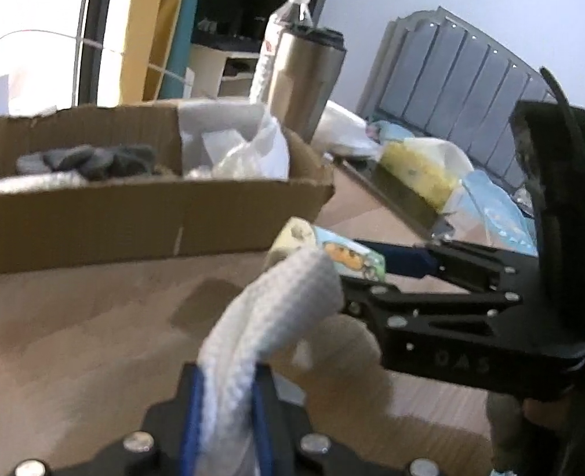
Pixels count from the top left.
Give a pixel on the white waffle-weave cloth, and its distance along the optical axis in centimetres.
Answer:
(273, 296), 12.2cm
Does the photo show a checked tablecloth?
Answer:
No.
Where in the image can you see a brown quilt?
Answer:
I don't see the brown quilt anywhere in the frame.
